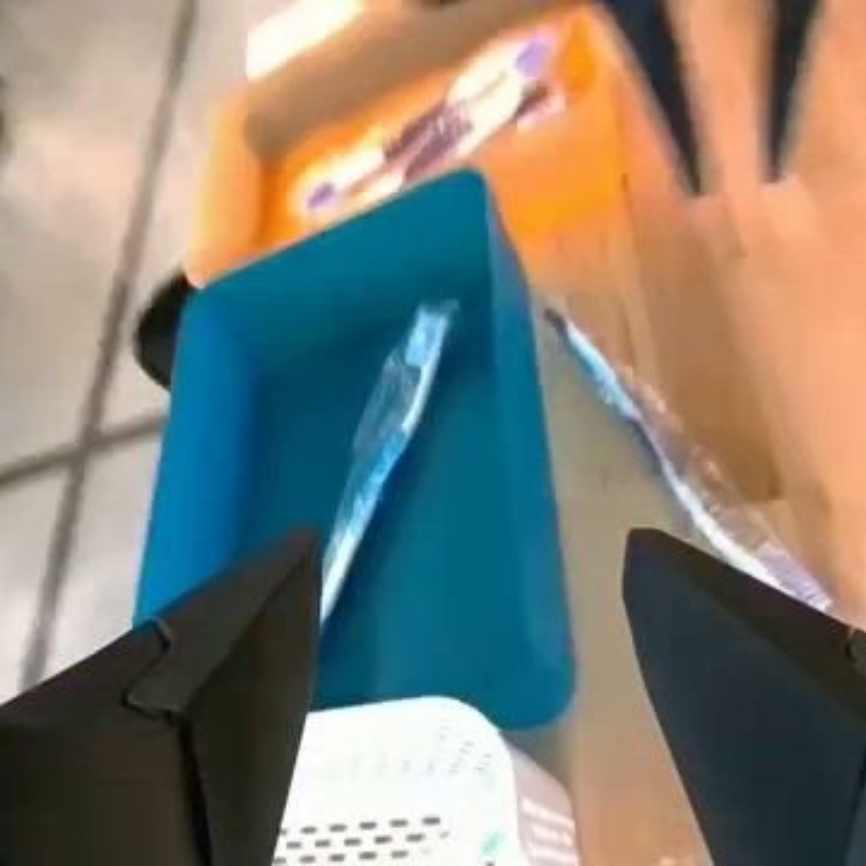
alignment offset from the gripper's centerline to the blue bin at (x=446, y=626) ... 7 millimeters right / 139 millimeters down
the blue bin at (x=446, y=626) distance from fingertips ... 241 millimeters
